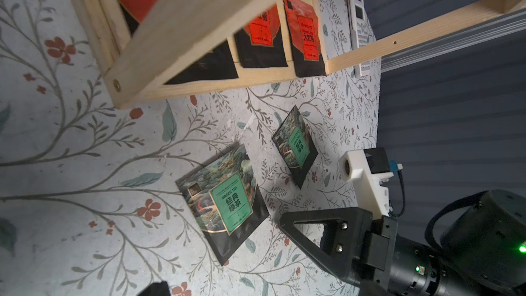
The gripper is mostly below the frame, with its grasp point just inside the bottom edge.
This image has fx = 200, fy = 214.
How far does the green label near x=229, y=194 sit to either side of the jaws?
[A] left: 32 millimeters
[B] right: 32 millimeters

A

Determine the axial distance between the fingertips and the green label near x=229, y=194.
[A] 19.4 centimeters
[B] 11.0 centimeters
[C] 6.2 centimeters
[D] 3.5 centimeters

B

